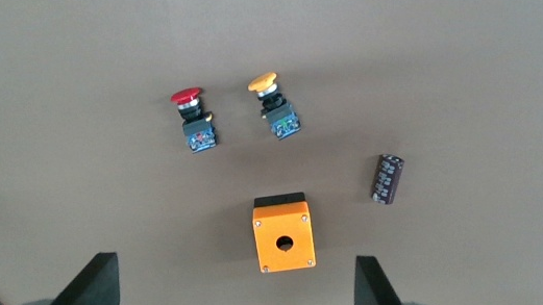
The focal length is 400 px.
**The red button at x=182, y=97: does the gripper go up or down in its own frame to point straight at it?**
Up.

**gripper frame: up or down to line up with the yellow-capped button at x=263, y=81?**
Up.

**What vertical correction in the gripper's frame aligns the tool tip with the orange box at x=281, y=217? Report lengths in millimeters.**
102 mm down.

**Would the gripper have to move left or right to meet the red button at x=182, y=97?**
Left.

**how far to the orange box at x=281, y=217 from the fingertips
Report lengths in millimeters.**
About 349 mm.

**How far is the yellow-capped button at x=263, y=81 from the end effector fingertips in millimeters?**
About 349 mm.

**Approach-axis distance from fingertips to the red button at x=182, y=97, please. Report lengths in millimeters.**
About 347 mm.

